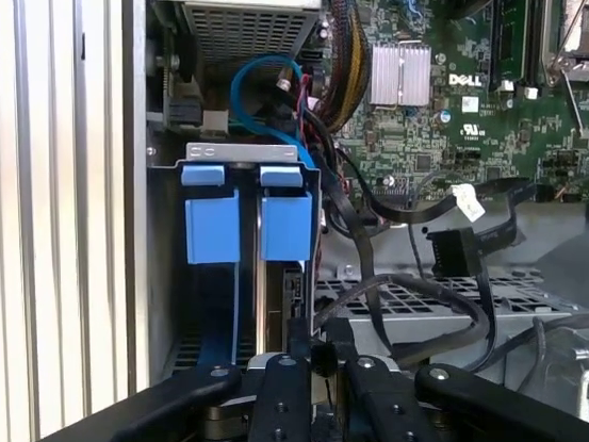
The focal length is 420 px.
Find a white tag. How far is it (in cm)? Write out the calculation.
Location: (465, 194)
Opposite edges: (459, 184), (476, 220)
Size in the image = sqrt((476 - 459)^2 + (220 - 184)^2) = 40 px
Real size ≈ 2.0 cm
Distance = focal length * real size / size in the image = 420 * 2.0 / 40 = 21.0 cm
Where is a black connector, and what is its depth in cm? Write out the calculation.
Location: (456, 247)
Opposite edges: (452, 230), (458, 276)
Size in the image = sqrt((458 - 452)^2 + (276 - 230)^2) = 46 px
Real size ≈ 1.4 cm
Distance = focal length * real size / size in the image = 420 * 1.4 / 46 = 12.8 cm
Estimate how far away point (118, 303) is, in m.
0.32
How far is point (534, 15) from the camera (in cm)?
29.8
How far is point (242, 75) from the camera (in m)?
0.22
